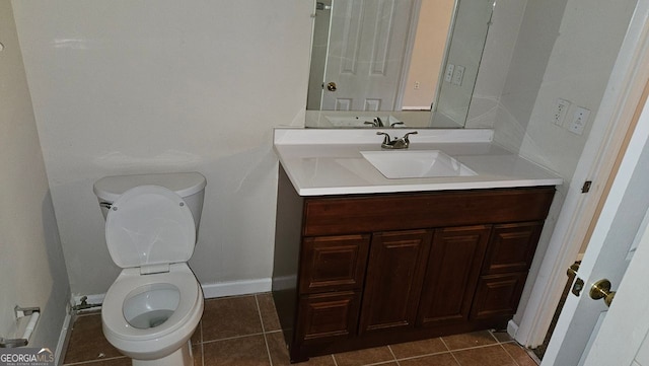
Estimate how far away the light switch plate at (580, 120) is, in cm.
184.2
